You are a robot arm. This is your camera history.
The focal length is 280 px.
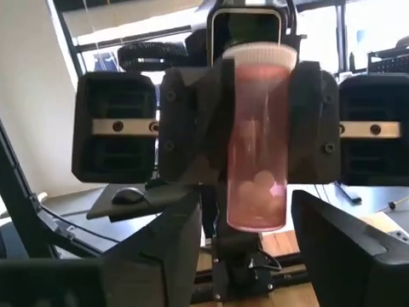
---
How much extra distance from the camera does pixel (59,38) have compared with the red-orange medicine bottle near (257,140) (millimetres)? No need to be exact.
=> Pixel (59,38) is 3051 millimetres farther back.
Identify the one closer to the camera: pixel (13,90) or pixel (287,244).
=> Pixel (287,244) is the nearer one.
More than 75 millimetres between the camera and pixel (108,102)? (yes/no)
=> Yes
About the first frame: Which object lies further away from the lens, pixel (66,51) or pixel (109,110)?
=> I'd go with pixel (66,51).
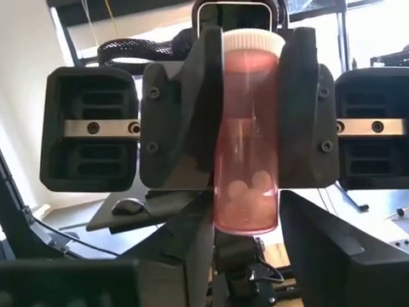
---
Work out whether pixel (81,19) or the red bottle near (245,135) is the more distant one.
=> I'd go with pixel (81,19).
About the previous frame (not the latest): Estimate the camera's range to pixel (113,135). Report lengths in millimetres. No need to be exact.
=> It's about 158 millimetres away.
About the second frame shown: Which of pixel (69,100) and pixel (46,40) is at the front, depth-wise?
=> Pixel (69,100), it seems.
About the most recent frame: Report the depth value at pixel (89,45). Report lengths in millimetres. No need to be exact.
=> Estimated at 3406 millimetres.
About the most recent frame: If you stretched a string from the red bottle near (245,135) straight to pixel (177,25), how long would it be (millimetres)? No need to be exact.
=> Just about 3685 millimetres.
